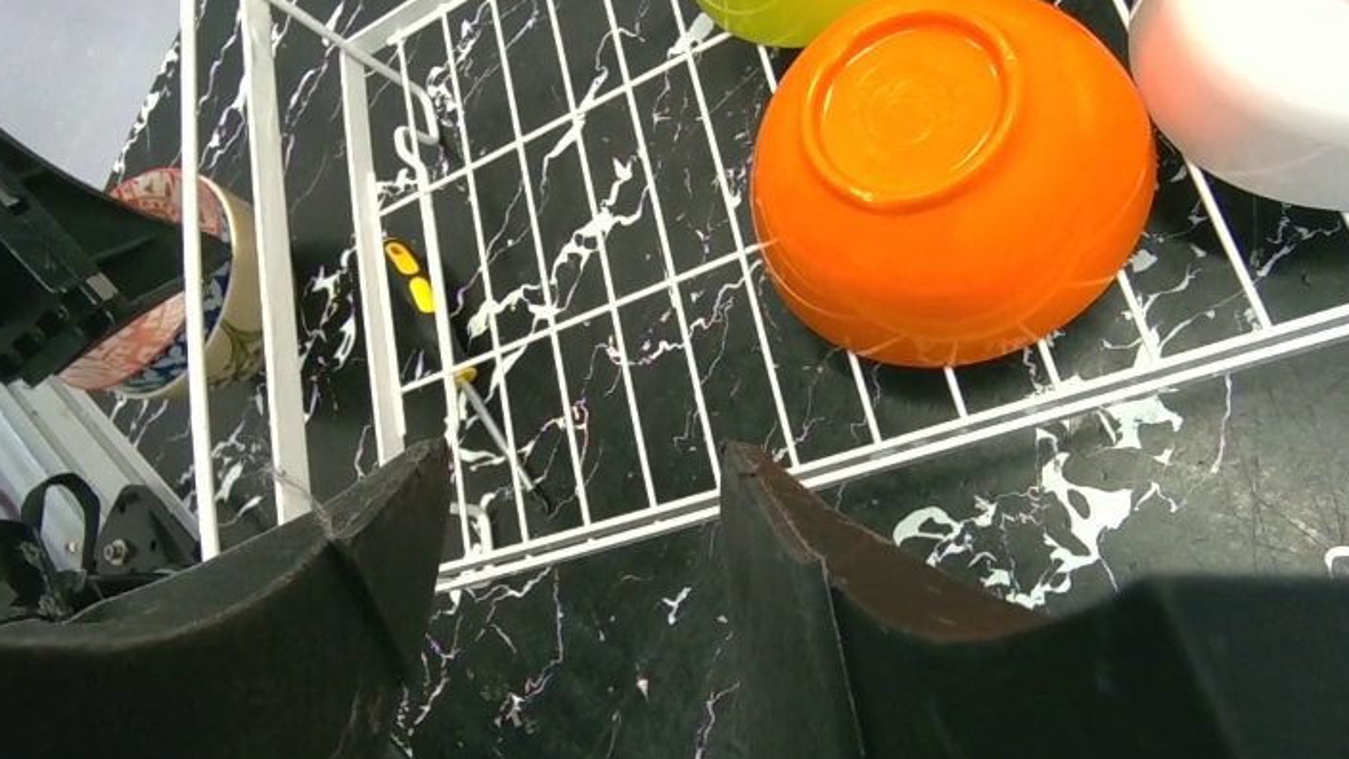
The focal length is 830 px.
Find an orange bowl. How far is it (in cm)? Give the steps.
Pixel: (957, 167)
Edges: (754, 174), (1154, 174)
Span in pixels = 1154 - 754 = 400 px
True span: about 10.8 cm
Depth = focal length * true span / span in pixels = 830 * 10.8 / 400 = 22.4 cm
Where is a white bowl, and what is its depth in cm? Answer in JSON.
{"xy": [1282, 8], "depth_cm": 18.5}
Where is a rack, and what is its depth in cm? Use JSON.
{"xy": [1171, 365], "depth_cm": 25.2}
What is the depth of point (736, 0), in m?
0.285
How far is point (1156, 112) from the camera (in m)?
0.226
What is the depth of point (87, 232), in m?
0.324
